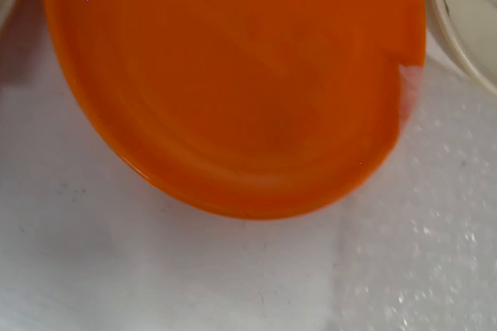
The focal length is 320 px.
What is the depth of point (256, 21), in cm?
13.9
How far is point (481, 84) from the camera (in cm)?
16.6
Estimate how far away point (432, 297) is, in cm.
17.6
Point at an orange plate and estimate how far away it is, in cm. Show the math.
Position in the image: (228, 69)
Endpoints: (58, 62), (423, 62)
Apparent size = 423 - 58 = 365 px
Real size ~ 14.4 cm
Distance = focal length * real size / apparent size = 320 * 14.4 / 365 = 12.6 cm
